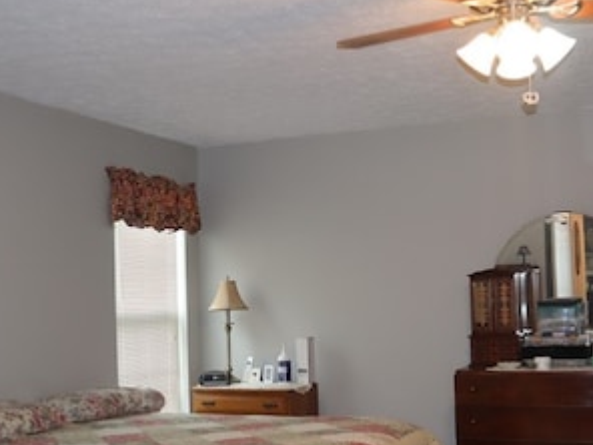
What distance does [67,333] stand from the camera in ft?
16.8

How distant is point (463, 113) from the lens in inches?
216

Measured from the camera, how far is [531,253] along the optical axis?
5.52m

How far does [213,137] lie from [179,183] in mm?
442

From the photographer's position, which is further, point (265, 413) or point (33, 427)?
point (265, 413)

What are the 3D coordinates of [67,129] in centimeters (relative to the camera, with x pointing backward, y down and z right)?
(-522, -55, -137)

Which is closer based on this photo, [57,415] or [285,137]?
[57,415]

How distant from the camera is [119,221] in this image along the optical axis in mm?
5622

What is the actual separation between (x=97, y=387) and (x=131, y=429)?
3.48 feet

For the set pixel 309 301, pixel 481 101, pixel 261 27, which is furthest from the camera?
pixel 309 301

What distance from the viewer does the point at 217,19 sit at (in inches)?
140

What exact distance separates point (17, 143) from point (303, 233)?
84.6 inches

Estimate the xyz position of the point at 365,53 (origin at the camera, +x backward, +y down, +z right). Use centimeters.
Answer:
(-413, -79, 33)

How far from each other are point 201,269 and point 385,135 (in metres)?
1.71

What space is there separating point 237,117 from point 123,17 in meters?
2.00

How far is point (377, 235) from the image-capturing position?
19.6 feet

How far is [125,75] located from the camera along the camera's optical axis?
173 inches

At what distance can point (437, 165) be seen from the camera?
581cm

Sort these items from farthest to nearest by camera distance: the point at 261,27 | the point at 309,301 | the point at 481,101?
1. the point at 309,301
2. the point at 481,101
3. the point at 261,27

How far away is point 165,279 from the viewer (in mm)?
6210

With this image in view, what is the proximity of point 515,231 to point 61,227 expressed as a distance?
285 cm

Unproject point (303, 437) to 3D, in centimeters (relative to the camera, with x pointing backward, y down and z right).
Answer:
(-387, 98, 3)
